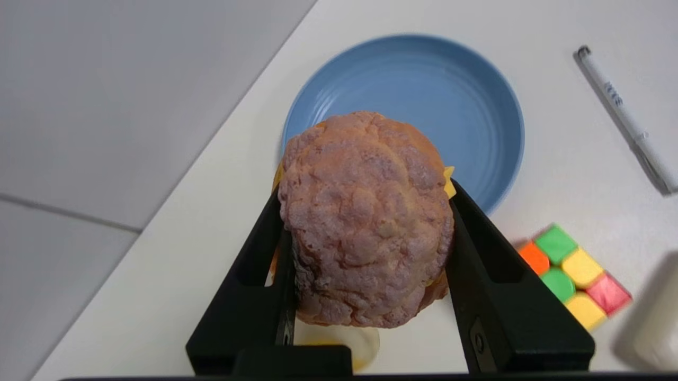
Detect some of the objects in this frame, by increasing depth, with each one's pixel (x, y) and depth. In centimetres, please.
1. colorful puzzle cube: [589, 292]; 19.5 cm
2. clear yellow object: [363, 343]; 23.7 cm
3. white pen: [662, 174]; 24.7 cm
4. blue plate: [444, 89]; 30.8 cm

